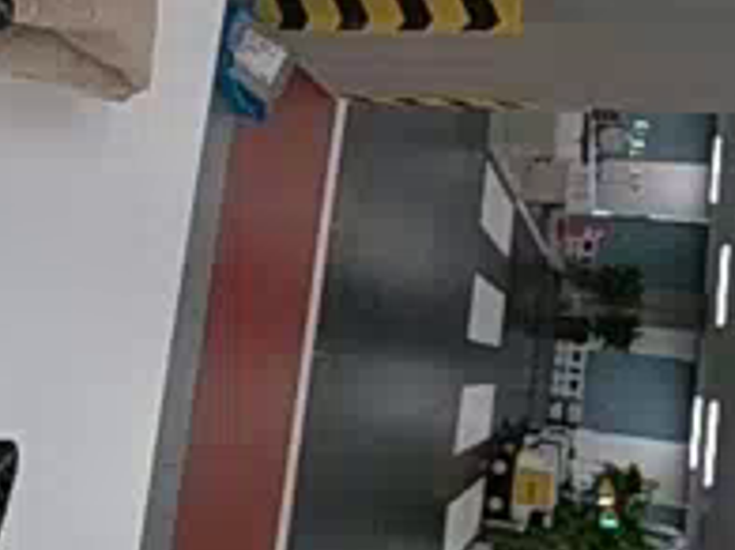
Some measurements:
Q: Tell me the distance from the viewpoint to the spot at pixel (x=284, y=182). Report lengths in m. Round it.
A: 2.9 metres or so.
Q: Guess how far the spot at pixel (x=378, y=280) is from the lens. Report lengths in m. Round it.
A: It's roughly 4.2 metres from the lens.
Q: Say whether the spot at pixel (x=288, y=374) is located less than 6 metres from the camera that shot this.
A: Yep
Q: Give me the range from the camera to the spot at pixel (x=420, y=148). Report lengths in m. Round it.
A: Maybe 4.8 metres.
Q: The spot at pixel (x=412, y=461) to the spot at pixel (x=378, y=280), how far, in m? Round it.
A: Best guess: 1.7 metres.
